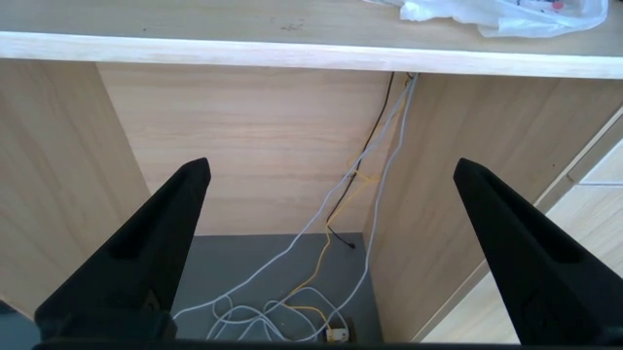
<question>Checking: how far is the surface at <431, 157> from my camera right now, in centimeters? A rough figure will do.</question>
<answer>Roughly 71 centimeters.</answer>
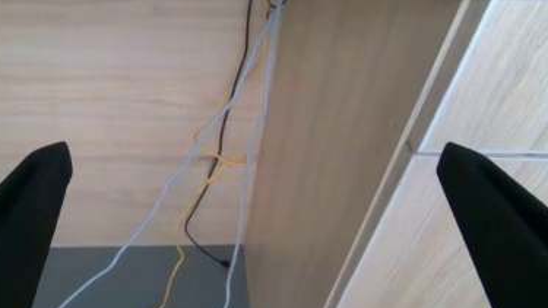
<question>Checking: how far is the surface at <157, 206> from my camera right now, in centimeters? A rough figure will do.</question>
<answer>Roughly 113 centimeters.</answer>
